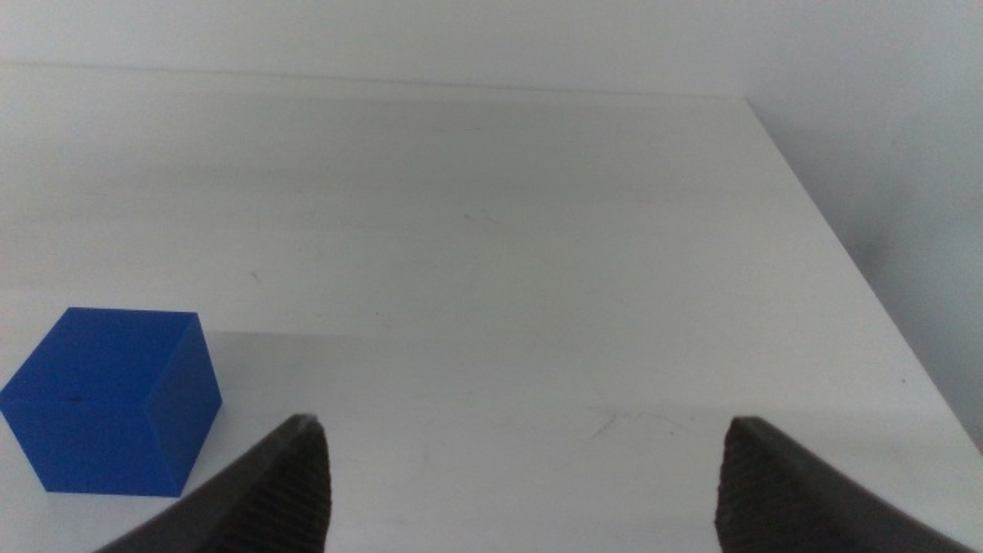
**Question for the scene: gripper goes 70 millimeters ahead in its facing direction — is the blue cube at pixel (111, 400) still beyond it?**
Yes.

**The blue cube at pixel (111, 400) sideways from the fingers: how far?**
0.138 meters to the left.

